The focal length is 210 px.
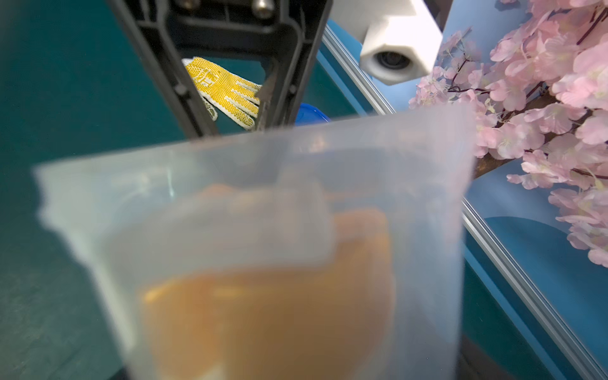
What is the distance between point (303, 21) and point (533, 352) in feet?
2.371

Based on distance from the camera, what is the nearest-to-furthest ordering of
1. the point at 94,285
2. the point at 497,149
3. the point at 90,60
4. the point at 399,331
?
the point at 399,331 < the point at 94,285 < the point at 497,149 < the point at 90,60

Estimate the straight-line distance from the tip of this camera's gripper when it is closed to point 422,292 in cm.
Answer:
4.8

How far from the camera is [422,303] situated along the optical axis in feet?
0.250

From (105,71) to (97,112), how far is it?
8.7 cm

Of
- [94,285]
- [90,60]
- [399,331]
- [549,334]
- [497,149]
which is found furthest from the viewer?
[549,334]

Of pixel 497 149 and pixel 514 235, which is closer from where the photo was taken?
pixel 497 149

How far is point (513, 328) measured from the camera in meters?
0.464

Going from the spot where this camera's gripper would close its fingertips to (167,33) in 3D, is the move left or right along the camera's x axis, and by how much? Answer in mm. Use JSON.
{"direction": "left", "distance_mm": 46}

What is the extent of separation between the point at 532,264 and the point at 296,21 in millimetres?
634

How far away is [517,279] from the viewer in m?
0.449

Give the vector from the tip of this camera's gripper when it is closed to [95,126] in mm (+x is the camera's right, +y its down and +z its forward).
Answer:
(-293, -118, 203)

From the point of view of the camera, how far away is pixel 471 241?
1.600 feet

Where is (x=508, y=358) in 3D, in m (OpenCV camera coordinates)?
(0.404, 0.335, 0.424)

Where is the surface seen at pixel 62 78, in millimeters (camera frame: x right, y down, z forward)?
(-354, -135, 311)

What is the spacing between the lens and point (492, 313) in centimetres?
47.2

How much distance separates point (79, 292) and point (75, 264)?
2.7 cm

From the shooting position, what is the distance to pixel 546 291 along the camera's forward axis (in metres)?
0.429

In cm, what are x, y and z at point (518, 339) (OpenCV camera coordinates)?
(46.5, 32.8, 46.3)

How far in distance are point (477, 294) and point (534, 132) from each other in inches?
15.19

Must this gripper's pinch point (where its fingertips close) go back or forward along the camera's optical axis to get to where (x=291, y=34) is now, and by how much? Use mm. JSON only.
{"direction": "back", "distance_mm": 17}

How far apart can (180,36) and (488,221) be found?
0.621 metres

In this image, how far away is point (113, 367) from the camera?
7.77 inches

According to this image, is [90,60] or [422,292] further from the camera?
[90,60]

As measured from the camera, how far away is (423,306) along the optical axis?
7.6 centimetres
